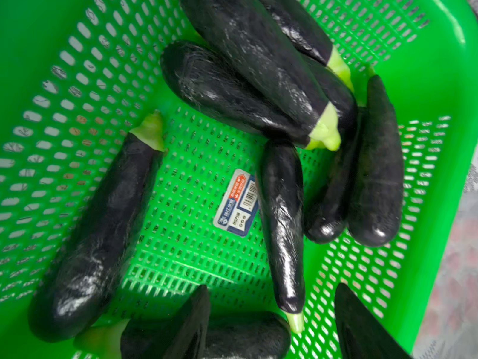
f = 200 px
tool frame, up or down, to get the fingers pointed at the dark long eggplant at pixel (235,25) Up
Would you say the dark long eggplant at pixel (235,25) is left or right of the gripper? Left
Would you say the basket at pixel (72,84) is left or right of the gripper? Left
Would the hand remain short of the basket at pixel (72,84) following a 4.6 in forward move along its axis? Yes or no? No
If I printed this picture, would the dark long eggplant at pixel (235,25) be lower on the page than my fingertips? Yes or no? No
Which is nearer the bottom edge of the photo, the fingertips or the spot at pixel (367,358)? The spot at pixel (367,358)
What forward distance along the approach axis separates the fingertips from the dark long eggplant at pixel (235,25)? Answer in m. Approx. 0.088 m
